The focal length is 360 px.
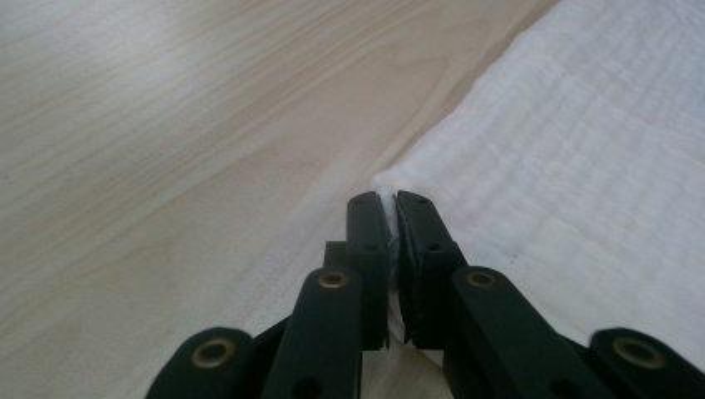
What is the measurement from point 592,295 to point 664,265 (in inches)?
2.07

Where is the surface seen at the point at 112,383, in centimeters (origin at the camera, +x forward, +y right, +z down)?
(9.2, -6.2, 4.7)

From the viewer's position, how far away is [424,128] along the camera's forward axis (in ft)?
0.466

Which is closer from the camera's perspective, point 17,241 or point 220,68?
point 17,241

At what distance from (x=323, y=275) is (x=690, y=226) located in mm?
146

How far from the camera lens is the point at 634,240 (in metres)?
0.127

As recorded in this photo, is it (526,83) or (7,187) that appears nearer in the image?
(7,187)

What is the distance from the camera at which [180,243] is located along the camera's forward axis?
0.110m

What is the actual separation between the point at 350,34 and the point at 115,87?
3.89 inches

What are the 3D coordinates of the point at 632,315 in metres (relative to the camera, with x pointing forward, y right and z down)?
(0.105, 0.082, 0.034)

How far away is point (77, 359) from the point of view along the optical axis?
9.3 cm

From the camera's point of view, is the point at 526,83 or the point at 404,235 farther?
the point at 526,83

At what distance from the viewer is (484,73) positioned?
16.0cm

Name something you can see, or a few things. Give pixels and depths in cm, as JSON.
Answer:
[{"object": "cloth", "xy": [582, 167], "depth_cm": 12.9}]

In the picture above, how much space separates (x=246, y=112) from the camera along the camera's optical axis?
0.137 metres

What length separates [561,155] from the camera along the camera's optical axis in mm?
130

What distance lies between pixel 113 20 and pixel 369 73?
4.37 inches

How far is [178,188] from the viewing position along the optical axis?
0.389 feet
